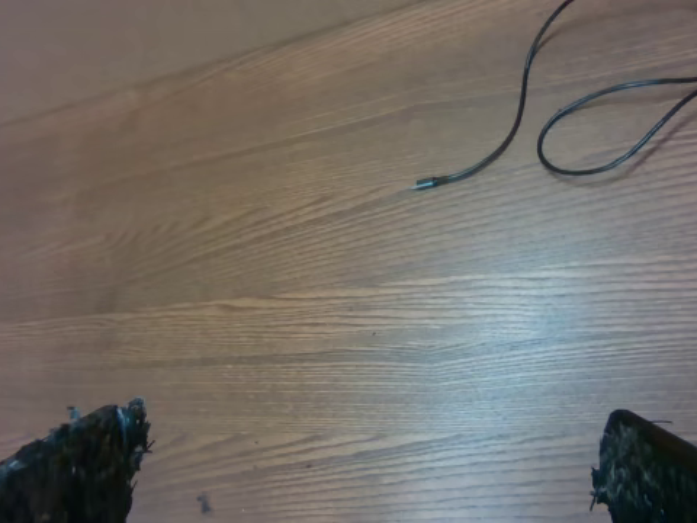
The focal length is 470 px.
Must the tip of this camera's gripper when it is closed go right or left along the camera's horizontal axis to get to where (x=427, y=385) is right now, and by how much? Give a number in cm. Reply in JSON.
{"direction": "right", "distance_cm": 7.9}

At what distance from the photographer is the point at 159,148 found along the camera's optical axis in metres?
0.735

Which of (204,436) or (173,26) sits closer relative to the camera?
(204,436)

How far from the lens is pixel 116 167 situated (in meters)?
0.762

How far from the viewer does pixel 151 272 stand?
679mm

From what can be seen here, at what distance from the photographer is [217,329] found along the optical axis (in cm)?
61.3

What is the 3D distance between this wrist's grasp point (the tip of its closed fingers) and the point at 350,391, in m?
0.443

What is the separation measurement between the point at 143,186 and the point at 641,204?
0.666m

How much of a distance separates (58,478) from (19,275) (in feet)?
2.823

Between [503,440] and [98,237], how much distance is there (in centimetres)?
64.0

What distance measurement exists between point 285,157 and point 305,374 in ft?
0.940

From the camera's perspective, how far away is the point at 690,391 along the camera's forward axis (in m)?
0.402

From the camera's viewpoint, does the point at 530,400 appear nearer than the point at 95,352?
Yes

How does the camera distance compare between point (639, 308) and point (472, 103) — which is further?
point (472, 103)

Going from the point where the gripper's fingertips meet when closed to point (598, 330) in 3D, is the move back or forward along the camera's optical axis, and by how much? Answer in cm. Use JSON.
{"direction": "forward", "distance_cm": 34.8}

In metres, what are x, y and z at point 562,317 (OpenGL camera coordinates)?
(0.214, -0.056, -0.458)

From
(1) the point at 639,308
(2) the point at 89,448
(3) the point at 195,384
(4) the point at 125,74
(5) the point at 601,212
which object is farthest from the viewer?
(4) the point at 125,74

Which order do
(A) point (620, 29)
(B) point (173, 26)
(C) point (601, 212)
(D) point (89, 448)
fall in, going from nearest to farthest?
(D) point (89, 448)
(C) point (601, 212)
(A) point (620, 29)
(B) point (173, 26)

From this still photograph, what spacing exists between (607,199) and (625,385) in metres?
0.185

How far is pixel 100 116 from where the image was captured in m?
0.807

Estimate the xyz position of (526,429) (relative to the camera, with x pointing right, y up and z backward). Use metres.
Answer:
(0.173, -0.163, -0.447)

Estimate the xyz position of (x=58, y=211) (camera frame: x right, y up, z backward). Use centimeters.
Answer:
(-46.9, 8.1, -78.8)

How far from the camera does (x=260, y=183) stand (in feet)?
2.112

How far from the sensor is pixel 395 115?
0.590m

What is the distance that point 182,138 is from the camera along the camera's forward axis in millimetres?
722

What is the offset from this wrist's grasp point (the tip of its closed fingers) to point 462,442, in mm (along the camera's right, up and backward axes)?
(110, -147, -372)

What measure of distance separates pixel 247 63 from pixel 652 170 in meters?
0.561
